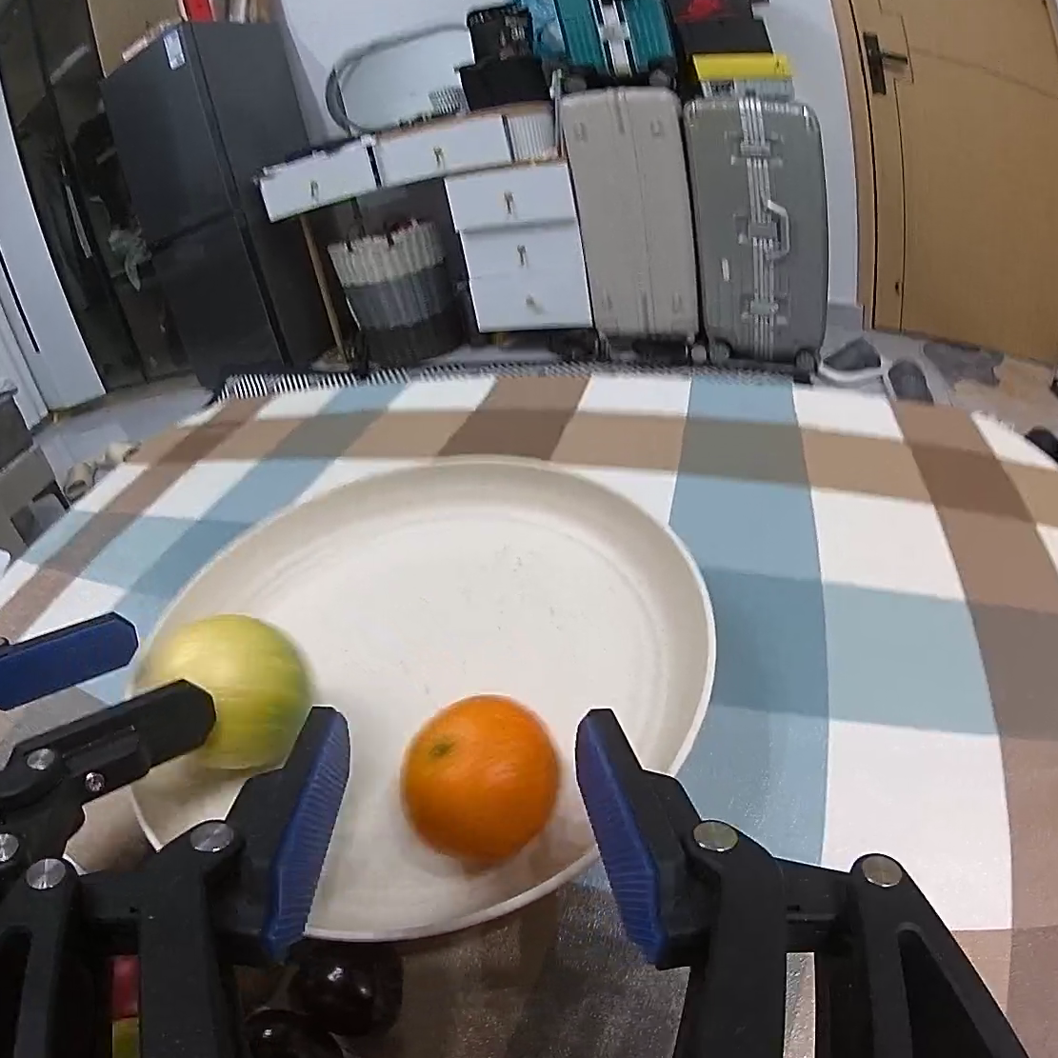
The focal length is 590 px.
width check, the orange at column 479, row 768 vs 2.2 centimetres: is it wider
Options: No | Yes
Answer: Yes
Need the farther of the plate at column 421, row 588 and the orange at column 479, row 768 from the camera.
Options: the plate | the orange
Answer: the plate
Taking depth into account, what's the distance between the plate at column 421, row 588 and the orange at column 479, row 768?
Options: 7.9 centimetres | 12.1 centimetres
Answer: 12.1 centimetres
